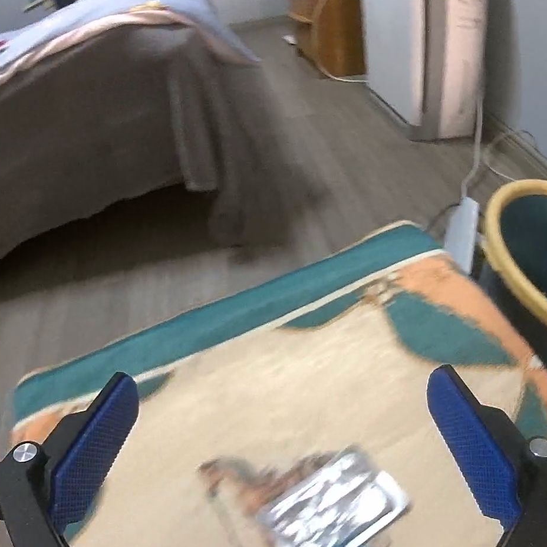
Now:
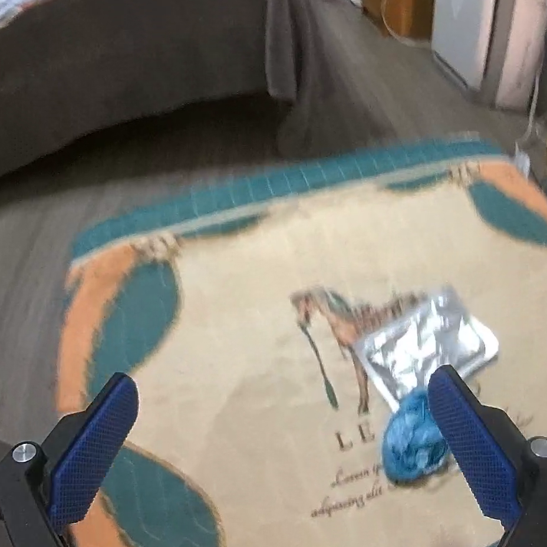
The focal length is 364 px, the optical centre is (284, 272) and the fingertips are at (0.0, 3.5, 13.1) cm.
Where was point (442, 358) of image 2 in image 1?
[344, 525]
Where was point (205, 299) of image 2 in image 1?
[126, 469]
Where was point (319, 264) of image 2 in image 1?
[225, 429]
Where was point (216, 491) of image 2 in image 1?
out of view
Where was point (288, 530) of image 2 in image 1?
out of view
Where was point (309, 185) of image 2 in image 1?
[212, 335]
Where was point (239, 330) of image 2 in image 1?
[159, 500]
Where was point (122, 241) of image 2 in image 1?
[48, 405]
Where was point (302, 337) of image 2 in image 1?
[214, 505]
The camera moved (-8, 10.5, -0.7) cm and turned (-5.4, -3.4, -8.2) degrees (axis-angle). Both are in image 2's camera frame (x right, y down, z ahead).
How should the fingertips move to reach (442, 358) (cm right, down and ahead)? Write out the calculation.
Same point in image 1: (344, 525)
Lens distortion: too large to triangulate
Depth ≈ 23.5 cm
Right of the camera ≈ 11.2 cm
Down from the camera ≈ 6.0 cm
Offset = (right, down, depth) - fingertips = (11.2, 6.0, 23.5) - (0.0, 3.5, 13.1) = (11.2, 2.5, 10.4) cm
If I closed now, would that point be between the fingertips? no
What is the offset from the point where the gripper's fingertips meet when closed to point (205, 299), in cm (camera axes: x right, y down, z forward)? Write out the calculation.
Same point in image 1: (126, 469)
Lens distortion: too large to triangulate
Depth ≈ 29.4 cm
Right of the camera = (x - centre x) · depth / focal length = (205 - 284) · 29.4 / 364 = -6.4 cm
Down from the camera = (y - centre y) · depth / focal length = (299 - 272) · 29.4 / 364 = 2.2 cm
Offset = (right, down, depth) - fingertips = (-6.4, 2.2, 29.4) - (0.0, 3.5, 13.1) = (-6.4, -1.3, 16.3) cm
If I closed now, would that point be between the fingertips? no
